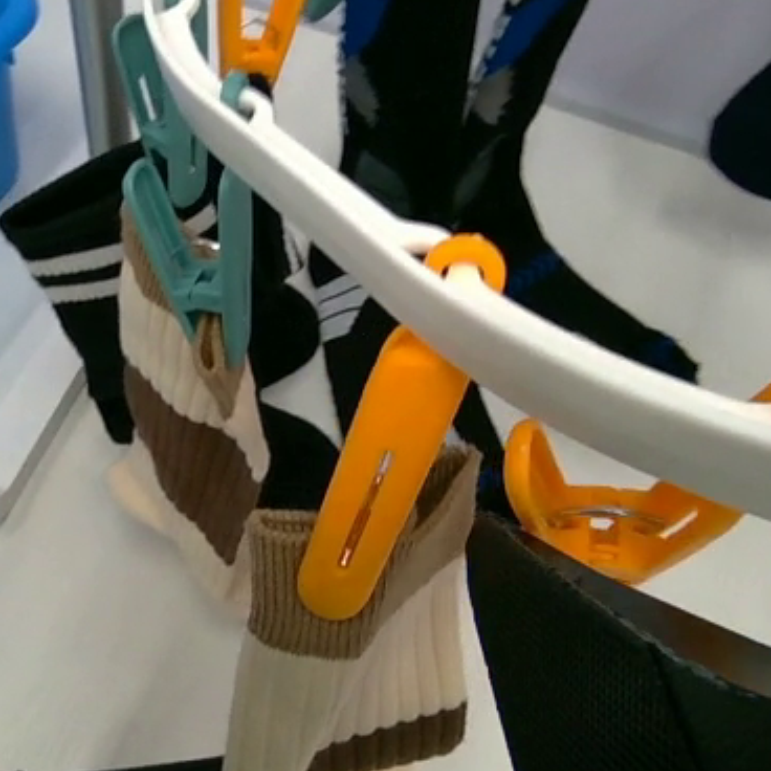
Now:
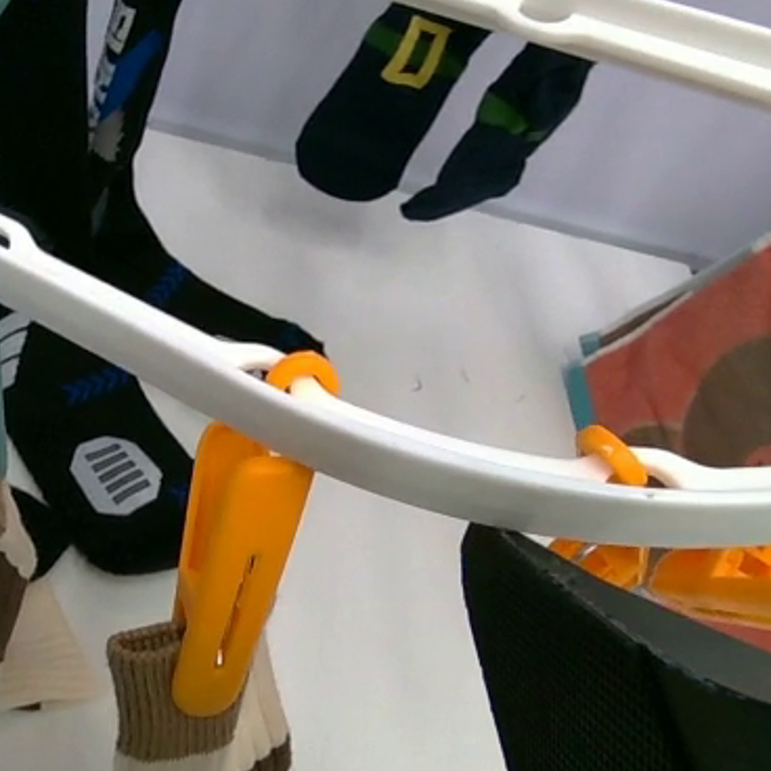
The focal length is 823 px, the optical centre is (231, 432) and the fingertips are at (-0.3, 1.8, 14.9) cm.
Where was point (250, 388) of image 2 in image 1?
[407, 269]
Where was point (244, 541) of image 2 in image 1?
[379, 434]
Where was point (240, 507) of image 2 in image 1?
[379, 396]
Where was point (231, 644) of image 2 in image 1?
[358, 546]
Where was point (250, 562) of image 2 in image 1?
[383, 458]
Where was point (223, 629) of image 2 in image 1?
[350, 527]
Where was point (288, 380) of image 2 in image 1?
[445, 263]
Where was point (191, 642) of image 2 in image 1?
[319, 532]
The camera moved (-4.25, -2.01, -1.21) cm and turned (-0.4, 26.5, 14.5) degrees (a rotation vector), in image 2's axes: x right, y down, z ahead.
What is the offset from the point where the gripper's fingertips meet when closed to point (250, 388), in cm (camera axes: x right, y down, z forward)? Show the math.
Match in image 1: (407, 269)
Lens distortion: small
With the camera's turn undone = (407, 269) rotated by (0.4, -26.5, -14.5) degrees = (-26, 269)
Shift in x = -26 − 250 = -276 px
Pixels from centre = -26 − 231 = -257 px
Depth = (focal length × move right − pixels from centre × move ahead) / shift = (823 × (-4.25) − (-257) × (-1.21)) / (-276) = (-3497.75 − 310.97) / (-276) = -3808.72 / (-276) = 13.8 cm
Right of the camera = (x − centre x) × depth / focal length = (250 − 231) × 13.8 / 823 = 0.3 cm
Down from the camera = (y − centre y) × depth / focal length = (388 − 432) × 13.8 / 823 = -0.7 cm
Offset = (right, down, depth) − fingertips = (0.3, -0.7, 13.8) − (-0.3, 1.8, 14.9) = (0.6, -2.5, -1.1) cm
Between the fingers? no
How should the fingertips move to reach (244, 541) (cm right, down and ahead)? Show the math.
Match in image 1: (379, 434)
Lens distortion: small
With the camera's turn undone = (379, 434) rotated by (0.4, -26.5, -14.5) degrees = (-11, 440)
Shift in x = -11 − 244 = -255 px
Pixels from centre = -11 − 231 = -242 px
Depth = (focal length × move right − pixels from centre × move ahead) / shift = (823 × (-4.25) − (-242) × (-1.21)) / (-255) = (-3497.75 − 292.82) / (-255) = -3790.57 / (-255) = 14.9 cm
Right of the camera = (x − centre x) × depth / focal length = (244 − 231) × 14.9 / 823 = 0.2 cm
Down from the camera = (y − centre y) × depth / focal length = (541 − 432) × 14.9 / 823 = 2.0 cm
Offset = (right, down, depth) − fingertips = (0.2, 2.0, 14.9) − (-0.3, 1.8, 14.9) = (0.5, 0.2, 0.0) cm
Between the fingers? yes
